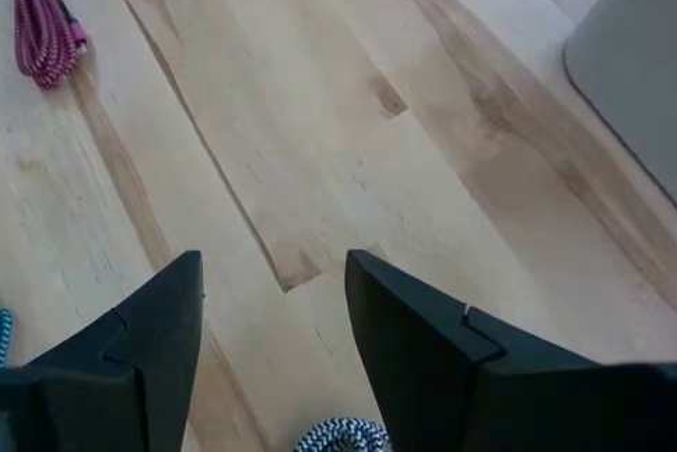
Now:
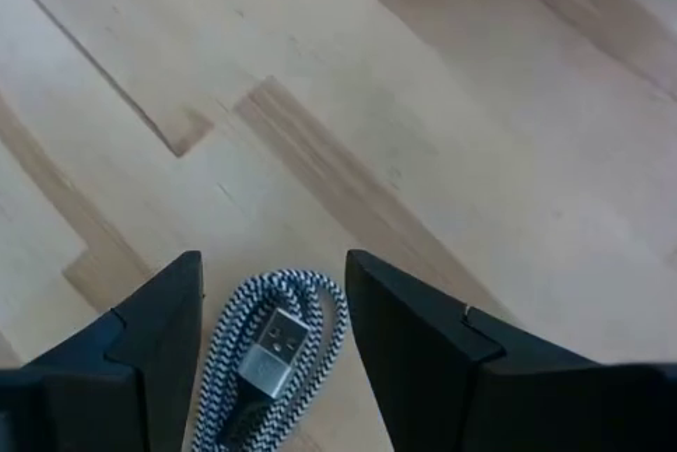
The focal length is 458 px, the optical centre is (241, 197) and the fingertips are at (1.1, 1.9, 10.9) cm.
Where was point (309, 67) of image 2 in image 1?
[410, 244]
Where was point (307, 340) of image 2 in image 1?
out of view
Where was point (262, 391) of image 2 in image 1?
out of view
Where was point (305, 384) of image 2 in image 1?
out of view
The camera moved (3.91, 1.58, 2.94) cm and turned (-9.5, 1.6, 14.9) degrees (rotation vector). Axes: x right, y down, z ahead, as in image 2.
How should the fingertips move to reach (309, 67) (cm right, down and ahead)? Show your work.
Same point in image 1: (410, 244)
Lens distortion: small
Without the rotation = (410, 244) rotated by (9.5, -1.6, -14.9) degrees = (393, 125)
Shift in x = 393 - 309 = 84 px
Pixels from centre = 393 - 241 = 152 px
Depth = (focal length * move right - pixels from centre * move ahead) / shift = (458 * 3.91 - 152 * 2.94) / 84 = (1790.78 - 446.88) / 84 = 1343.9 / 84 = 16.0 cm
Right of the camera = (x - centre x) * depth / focal length = (309 - 241) * 16.0 / 458 = 2.4 cm
Down from the camera = (y - centre y) * depth / focal length = (67 - 197) * 16.0 / 458 = -4.5 cm
From the fingertips = (right, down, depth) - fingertips = (2.4, -4.5, 16.0) - (1.1, 1.9, 10.9) = (1.3, -6.4, 5.1) cm
Is that point where the fingertips would close? no
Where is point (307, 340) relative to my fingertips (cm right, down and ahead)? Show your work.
Same point in image 1: out of view, so can't triangulate
Depth by eye ~ 14.0 cm
Right of the camera = (x - centre x) * depth / focal length = (307 - 241) * 14.0 / 458 = 2.0 cm
Down from the camera = (y - centre y) * depth / focal length = (340 - 197) * 14.0 / 458 = 4.4 cm
From the fingertips = (right, down, depth) - fingertips = (2.0, 4.4, 14.0) - (1.1, 1.9, 10.9) = (0.9, 2.5, 3.1) cm
Is that point where the fingertips would close? no
